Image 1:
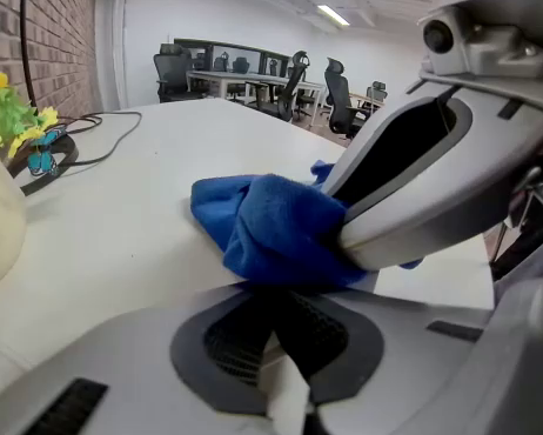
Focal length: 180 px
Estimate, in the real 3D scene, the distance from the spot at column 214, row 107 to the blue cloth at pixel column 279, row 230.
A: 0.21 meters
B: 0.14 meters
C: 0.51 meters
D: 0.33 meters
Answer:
C
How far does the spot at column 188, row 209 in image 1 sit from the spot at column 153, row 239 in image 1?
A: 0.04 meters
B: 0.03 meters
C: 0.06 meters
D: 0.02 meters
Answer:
A
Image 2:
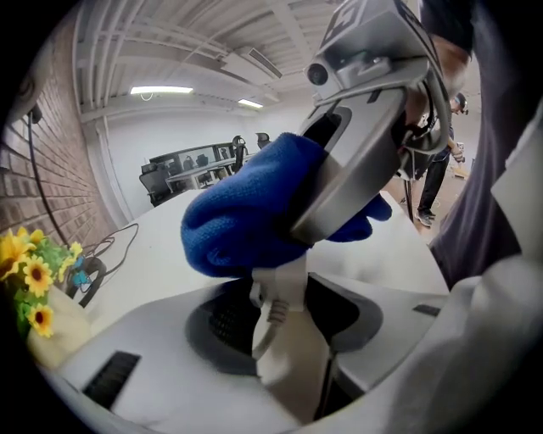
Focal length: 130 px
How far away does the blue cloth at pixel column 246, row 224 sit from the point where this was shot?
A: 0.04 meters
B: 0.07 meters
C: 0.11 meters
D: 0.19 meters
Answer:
B
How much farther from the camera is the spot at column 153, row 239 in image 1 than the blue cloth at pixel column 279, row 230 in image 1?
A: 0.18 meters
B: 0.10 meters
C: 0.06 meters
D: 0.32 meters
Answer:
C
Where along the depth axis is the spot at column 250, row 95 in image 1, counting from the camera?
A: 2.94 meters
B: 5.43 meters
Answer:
A
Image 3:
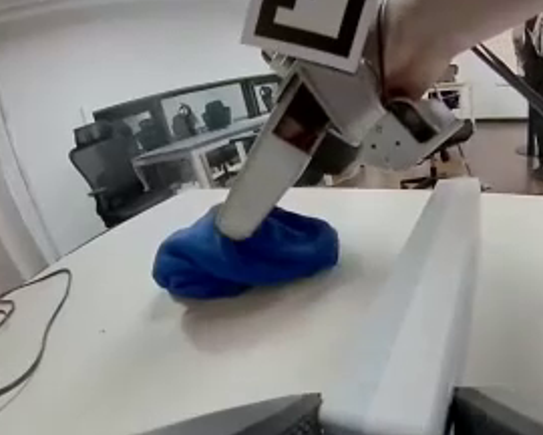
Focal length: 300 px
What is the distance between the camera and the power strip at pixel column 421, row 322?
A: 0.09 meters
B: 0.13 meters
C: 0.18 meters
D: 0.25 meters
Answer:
A
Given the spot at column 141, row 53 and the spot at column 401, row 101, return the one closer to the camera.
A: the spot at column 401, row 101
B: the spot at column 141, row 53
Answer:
A
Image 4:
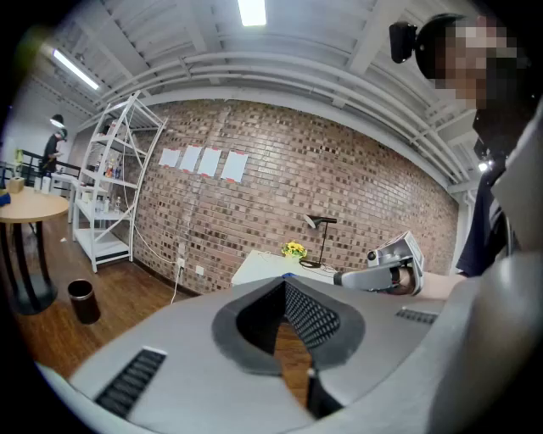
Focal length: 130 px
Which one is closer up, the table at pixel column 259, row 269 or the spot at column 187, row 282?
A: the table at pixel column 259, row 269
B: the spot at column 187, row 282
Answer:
A
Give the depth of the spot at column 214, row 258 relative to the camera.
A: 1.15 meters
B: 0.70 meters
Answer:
A
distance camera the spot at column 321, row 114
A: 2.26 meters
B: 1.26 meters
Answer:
B
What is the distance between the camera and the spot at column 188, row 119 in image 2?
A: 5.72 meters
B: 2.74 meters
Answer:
B
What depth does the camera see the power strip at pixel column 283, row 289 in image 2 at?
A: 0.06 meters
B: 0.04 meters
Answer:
A
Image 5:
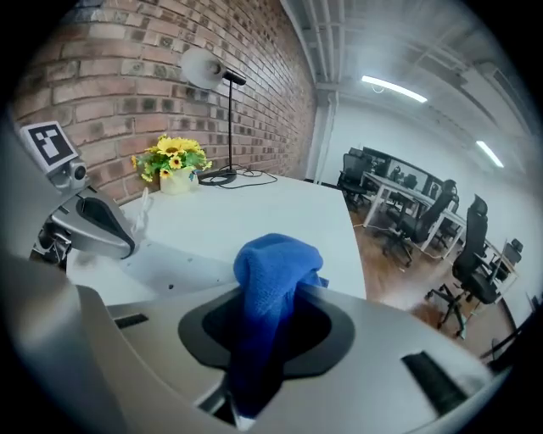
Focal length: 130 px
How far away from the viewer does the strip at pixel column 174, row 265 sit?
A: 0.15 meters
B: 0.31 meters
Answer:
A
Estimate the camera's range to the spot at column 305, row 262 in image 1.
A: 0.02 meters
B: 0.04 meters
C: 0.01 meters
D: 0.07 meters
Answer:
D
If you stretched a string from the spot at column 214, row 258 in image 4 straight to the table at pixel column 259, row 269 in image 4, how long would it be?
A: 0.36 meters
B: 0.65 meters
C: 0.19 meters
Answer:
B
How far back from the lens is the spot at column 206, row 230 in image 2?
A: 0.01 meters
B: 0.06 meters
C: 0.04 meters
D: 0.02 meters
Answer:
B
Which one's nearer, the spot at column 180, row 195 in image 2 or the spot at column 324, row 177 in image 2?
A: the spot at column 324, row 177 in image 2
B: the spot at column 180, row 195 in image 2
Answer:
A
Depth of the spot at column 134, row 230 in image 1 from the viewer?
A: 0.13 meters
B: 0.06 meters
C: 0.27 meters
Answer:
A
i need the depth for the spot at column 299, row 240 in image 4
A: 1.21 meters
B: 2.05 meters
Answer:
A
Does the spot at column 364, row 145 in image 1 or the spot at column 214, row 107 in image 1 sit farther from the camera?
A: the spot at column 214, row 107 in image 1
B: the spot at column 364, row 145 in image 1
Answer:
A
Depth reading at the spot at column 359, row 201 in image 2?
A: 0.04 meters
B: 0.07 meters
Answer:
B
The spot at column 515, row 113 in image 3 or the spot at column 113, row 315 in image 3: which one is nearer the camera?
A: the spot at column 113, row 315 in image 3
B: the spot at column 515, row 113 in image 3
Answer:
A
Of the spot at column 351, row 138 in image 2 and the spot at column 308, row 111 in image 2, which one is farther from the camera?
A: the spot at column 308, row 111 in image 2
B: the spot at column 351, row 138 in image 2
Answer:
A
